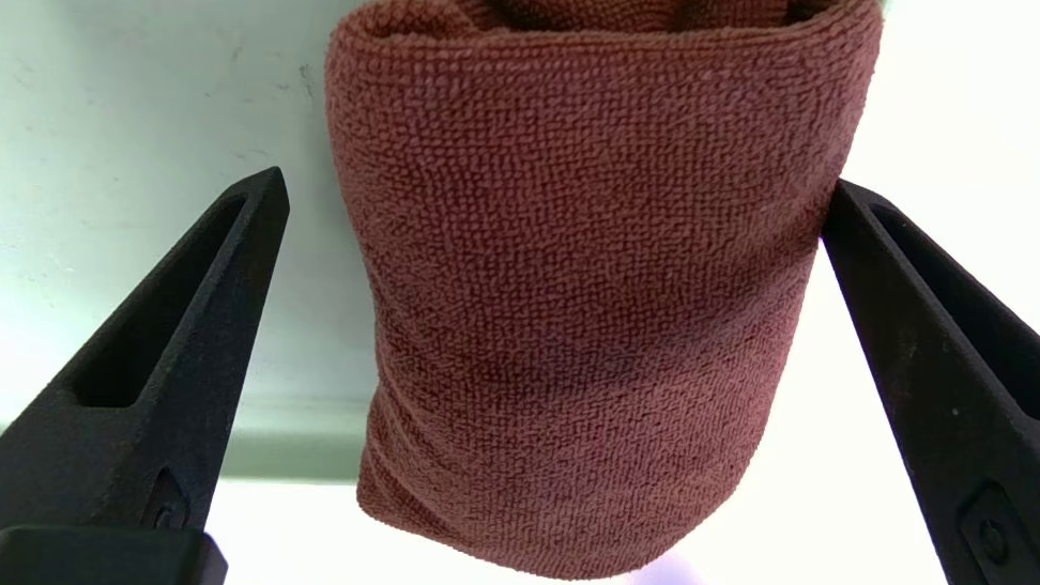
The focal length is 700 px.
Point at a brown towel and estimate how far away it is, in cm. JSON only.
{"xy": [597, 112], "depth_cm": 8.5}
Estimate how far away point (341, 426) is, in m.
0.198
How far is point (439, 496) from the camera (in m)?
0.131
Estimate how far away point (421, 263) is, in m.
0.095
